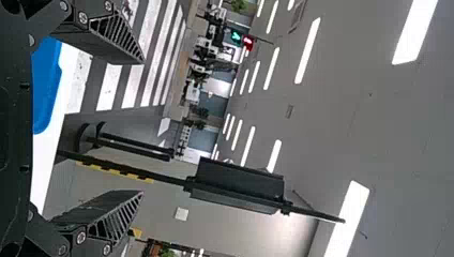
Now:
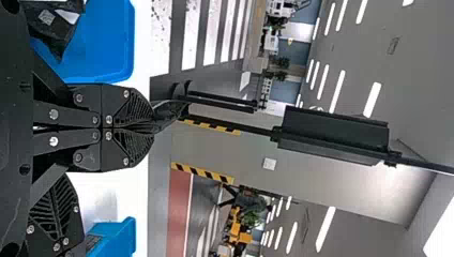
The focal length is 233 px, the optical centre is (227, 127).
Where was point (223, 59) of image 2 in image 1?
[143, 104]
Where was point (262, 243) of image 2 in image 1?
out of view
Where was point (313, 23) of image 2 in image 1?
[230, 82]
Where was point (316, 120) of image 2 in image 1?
[226, 172]
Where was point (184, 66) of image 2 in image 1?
[100, 107]
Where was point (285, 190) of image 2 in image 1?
[196, 241]
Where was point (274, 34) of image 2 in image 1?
[196, 87]
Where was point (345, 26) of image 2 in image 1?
[255, 90]
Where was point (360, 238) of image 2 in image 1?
out of view
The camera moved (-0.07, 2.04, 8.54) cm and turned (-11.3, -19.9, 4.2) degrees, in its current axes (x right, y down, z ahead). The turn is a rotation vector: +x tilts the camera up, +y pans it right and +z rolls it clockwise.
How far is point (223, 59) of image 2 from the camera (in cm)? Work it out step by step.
In image 1: (143, 104)
Lens distortion: small
Corrected for the turn = (143, 104) rotated by (11.3, 19.9, -4.2) degrees = (223, 62)
Disparity in y = 62 - 59 = 3 px, too small to triangulate
Depth ~ 393.3 cm
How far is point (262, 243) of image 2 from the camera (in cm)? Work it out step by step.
In image 1: out of view, so can't triangulate
Depth ~ 845.2 cm
